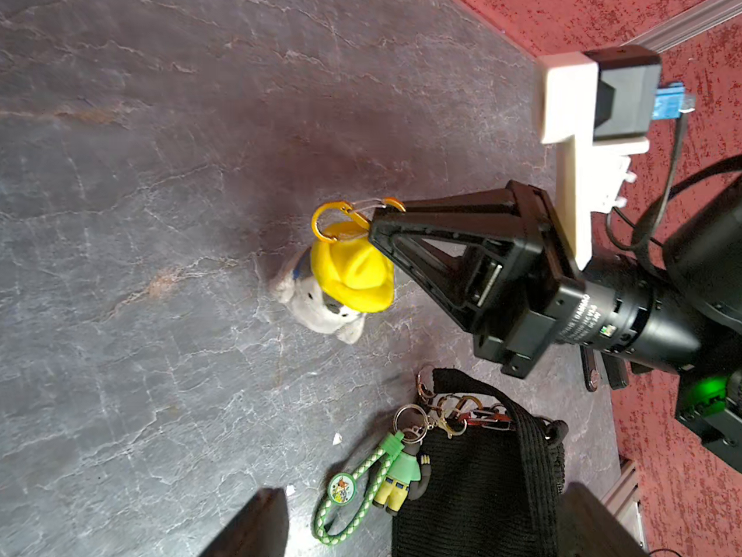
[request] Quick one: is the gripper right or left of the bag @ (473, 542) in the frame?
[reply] Left
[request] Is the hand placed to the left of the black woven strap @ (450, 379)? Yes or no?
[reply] Yes
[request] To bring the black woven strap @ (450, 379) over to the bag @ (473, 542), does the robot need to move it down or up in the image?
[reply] Down
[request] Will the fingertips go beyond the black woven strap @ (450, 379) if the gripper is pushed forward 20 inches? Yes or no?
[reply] Yes
